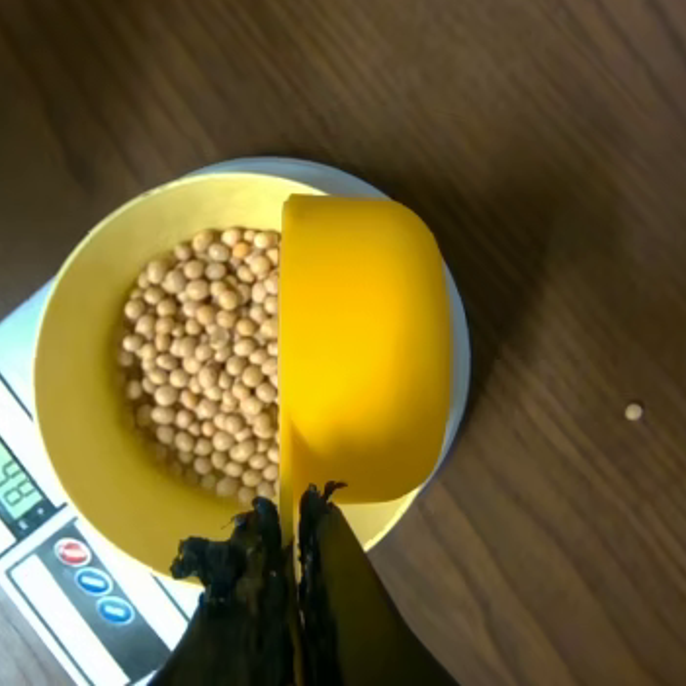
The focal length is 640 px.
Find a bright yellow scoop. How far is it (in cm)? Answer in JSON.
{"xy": [360, 344], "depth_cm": 10.6}
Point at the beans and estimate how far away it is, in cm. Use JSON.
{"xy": [190, 364], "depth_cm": 21.2}
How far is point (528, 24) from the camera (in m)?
0.247
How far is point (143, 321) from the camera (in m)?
0.211
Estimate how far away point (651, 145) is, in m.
0.245
